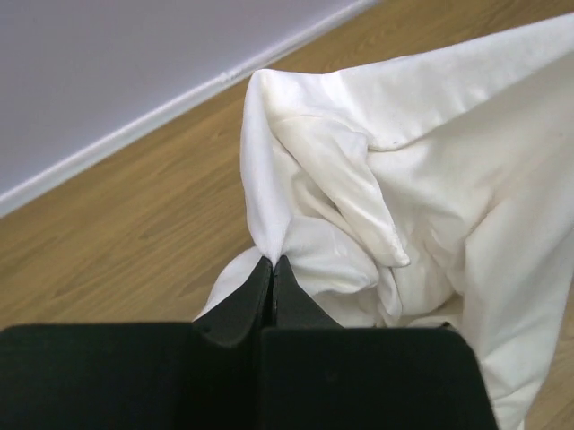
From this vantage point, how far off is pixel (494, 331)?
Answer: About 26 centimetres
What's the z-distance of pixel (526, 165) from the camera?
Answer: About 23 centimetres
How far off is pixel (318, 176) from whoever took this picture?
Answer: About 21 centimetres
